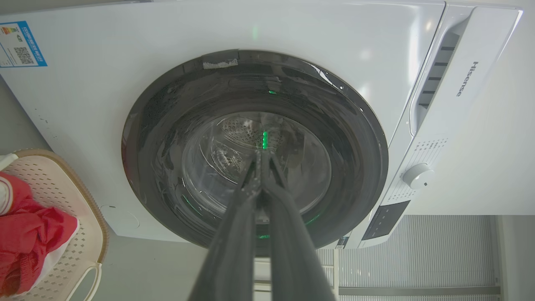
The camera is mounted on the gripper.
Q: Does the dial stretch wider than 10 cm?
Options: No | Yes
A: No
